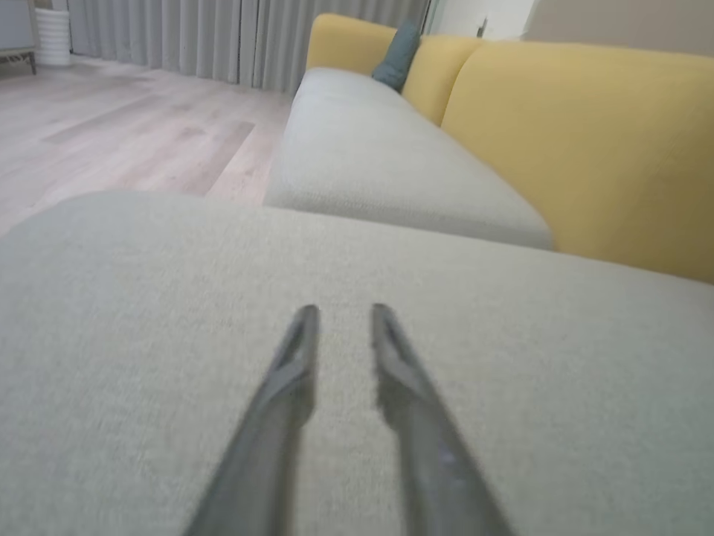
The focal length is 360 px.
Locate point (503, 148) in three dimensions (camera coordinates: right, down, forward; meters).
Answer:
(0.415, -0.340, 1.060)

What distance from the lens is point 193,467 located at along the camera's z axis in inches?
6.77

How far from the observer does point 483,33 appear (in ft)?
6.787

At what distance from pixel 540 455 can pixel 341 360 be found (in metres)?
0.135

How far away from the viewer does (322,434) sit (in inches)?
7.88

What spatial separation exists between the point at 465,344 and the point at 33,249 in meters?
0.371

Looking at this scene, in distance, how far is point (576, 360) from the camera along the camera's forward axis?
29.5cm

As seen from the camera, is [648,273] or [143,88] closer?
[648,273]

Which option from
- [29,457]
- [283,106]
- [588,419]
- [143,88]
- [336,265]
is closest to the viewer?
[29,457]

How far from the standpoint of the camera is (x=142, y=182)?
1.271 meters

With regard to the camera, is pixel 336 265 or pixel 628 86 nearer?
pixel 336 265

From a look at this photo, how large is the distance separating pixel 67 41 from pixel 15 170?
2.250 metres

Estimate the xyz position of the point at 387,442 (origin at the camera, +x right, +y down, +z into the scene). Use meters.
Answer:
(0.018, 0.100, 0.204)

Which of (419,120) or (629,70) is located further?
(419,120)

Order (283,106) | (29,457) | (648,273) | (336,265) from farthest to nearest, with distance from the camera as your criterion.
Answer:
(283,106), (648,273), (336,265), (29,457)

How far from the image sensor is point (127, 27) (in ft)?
10.221

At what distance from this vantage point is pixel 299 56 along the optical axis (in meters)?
3.383

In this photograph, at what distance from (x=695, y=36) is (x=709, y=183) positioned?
1.904ft

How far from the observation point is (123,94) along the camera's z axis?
7.520 ft

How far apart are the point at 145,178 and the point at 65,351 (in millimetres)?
1297

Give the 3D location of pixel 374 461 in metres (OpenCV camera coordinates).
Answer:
(0.010, 0.106, 0.194)

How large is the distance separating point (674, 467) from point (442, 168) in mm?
655

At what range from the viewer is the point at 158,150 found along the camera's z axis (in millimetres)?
1575
